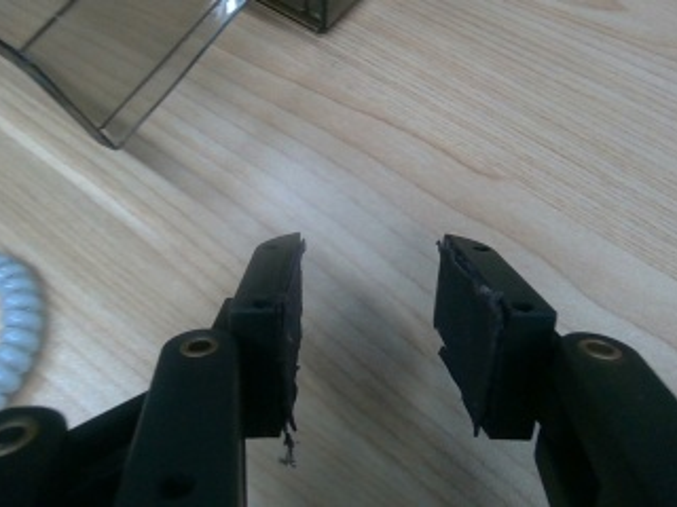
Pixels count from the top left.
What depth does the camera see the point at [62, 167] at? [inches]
5.3 in or so.
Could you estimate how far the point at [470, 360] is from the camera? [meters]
Roughly 0.081 m from the viewpoint.
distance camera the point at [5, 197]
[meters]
That's 0.130 m.
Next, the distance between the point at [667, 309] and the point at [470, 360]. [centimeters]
Roughly 8.1 cm in a straight line.
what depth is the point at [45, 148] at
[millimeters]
137 mm.
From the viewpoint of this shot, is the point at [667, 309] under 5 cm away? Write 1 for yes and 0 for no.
0
